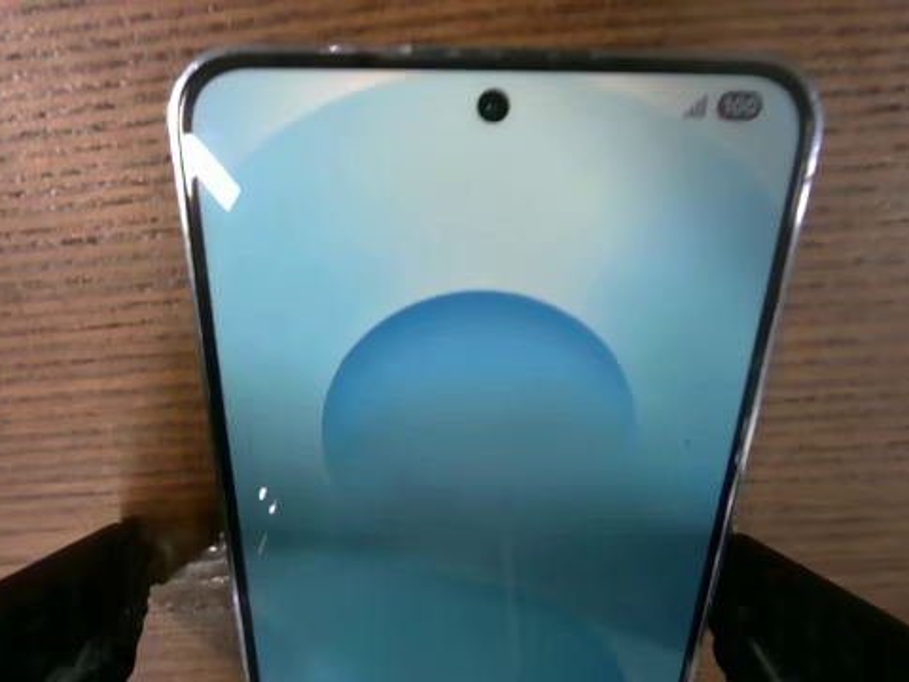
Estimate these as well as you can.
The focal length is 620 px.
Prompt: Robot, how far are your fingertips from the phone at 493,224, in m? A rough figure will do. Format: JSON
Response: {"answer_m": 0.05}

